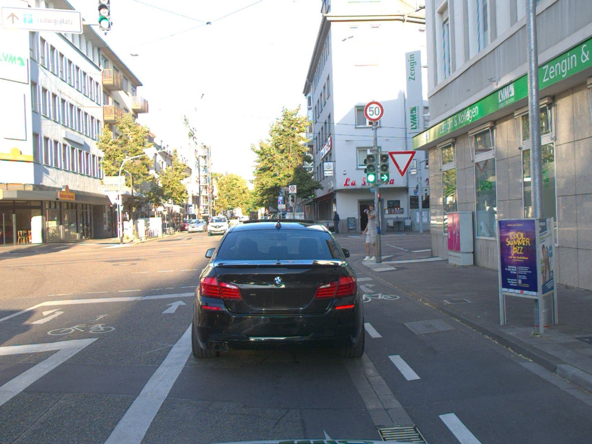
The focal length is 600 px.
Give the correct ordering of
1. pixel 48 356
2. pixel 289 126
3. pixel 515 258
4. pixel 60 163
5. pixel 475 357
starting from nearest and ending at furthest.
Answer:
1. pixel 475 357
2. pixel 48 356
3. pixel 515 258
4. pixel 60 163
5. pixel 289 126

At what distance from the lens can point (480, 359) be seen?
615cm

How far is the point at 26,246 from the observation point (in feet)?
117

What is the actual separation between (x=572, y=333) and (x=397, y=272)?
8.05 meters

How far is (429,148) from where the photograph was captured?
63.0ft

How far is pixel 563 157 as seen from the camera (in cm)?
1057

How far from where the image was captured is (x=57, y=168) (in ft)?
134

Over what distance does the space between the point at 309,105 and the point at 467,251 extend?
56.7 metres

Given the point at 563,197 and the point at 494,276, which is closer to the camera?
the point at 563,197

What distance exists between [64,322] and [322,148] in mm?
49781

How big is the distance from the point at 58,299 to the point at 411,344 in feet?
24.0

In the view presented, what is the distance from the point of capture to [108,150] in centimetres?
4449

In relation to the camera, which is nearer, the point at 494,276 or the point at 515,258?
the point at 515,258

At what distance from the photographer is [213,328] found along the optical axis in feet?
18.6

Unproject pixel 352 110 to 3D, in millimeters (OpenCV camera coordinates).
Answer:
(4437, -8306, 46867)

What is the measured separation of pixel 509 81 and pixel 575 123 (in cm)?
293

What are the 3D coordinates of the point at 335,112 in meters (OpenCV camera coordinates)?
(3.08, -8.16, 46.84)

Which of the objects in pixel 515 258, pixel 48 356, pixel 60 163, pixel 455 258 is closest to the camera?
pixel 48 356

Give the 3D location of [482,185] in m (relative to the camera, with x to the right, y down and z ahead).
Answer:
(4.68, -0.88, 14.98)

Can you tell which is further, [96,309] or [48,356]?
[96,309]

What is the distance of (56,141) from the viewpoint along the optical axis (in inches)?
1607

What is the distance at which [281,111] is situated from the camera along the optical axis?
49.6m

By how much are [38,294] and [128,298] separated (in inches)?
87.3
